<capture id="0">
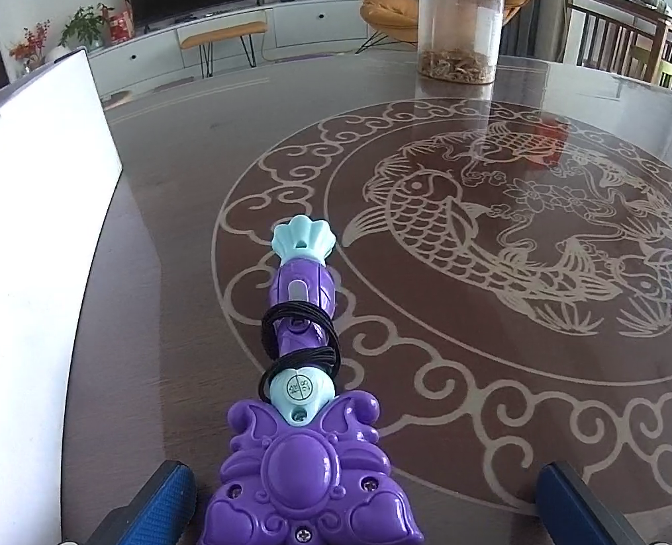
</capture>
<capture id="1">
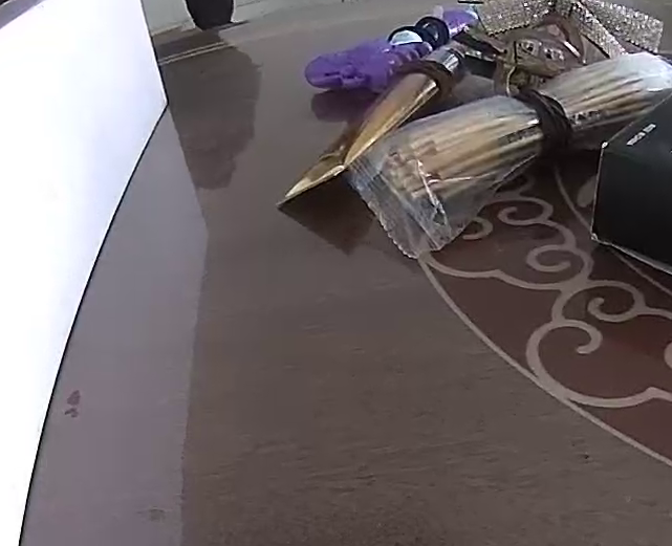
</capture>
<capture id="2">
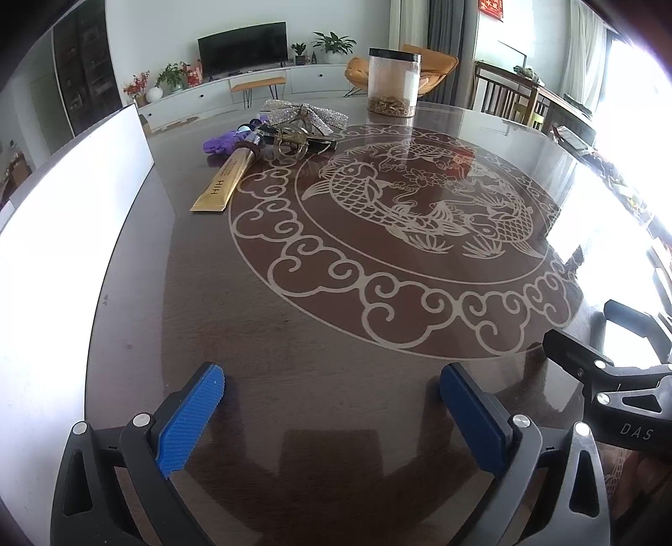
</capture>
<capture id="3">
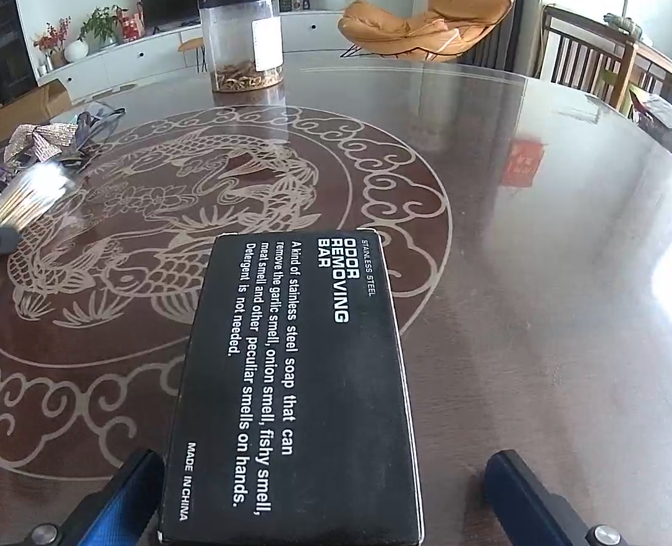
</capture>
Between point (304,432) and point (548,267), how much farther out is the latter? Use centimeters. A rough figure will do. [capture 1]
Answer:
3 centimeters.
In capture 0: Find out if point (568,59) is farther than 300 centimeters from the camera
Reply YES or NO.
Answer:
NO.
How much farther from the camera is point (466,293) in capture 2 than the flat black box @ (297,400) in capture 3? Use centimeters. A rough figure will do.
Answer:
5 centimeters.
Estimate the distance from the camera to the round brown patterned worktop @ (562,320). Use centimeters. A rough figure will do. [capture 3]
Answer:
15 centimeters.
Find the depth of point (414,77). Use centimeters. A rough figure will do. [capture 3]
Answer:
42 centimeters.
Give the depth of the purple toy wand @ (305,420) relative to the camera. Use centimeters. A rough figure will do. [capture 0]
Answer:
10 centimeters.
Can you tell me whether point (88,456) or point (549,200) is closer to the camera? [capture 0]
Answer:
Point (88,456).
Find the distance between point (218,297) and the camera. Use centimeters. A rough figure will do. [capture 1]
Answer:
20 centimeters.
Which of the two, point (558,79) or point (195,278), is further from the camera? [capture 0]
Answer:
Point (558,79).
